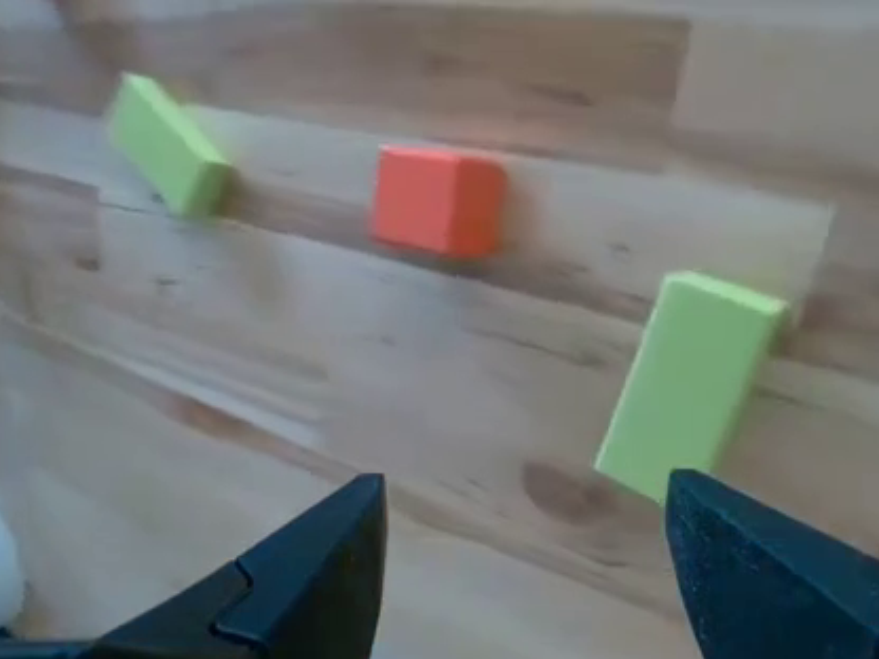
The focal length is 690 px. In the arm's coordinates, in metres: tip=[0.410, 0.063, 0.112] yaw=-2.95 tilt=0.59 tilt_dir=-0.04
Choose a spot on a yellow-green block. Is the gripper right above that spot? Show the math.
Yellow-green block: pixel (713, 326)
Going straight down, the gripper lands at: (692, 387)
Error right in the picture ≈ 0.004 m
Error up in the picture ≈ 0.016 m
Picture right, in the arm's axes = (cos(yaw), sin(yaw)) = (cos(-2.95), sin(-2.95)) = (-0.982, -0.190)
Picture up, in the arm's axes = (-sin(yaw), cos(yaw)) = (0.190, -0.982)
Move = error right × picture right + error up × picture up = 0.004 × (-0.982, -0.190) + 0.016 × (0.190, -0.982) = (-0.001, -0.016) m
New position = tip + move = (0.410, 0.063) + (-0.001, -0.016) = (0.409, 0.047) m
Distance to move = √((-0.001)² + (-0.016)²) = 0.016 m
Lined up (within 0.02 m)? 0.016 < 0.02, so yes
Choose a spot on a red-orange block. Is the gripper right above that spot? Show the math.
Red-orange block: pixel (440, 186)
Going straight down, the gripper lands at: (692, 387)
Error right in the picture ≈ -0.078 m
Error up in the picture ≈ 0.053 m
Picture right, in the arm's axes = (cos(yaw), sin(yaw)) = (cos(-2.95), sin(-2.95)) = (-0.982, -0.190)
Picture up, in the arm's axes = (-sin(yaw), cos(yaw)) = (0.190, -0.982)
Move = error right × picture right + error up × picture up = -0.078 × (-0.982, -0.190) + 0.053 × (0.190, -0.982) = (0.087, -0.037) m
New position = tip + move = (0.410, 0.063) + (0.087, -0.037) = (0.497, 0.026) m
Distance to move = √(0.087² + (-0.037)²) = 0.095 m
Lined up (within 0.02 m)? 0.095 ≥ 0.02, so no
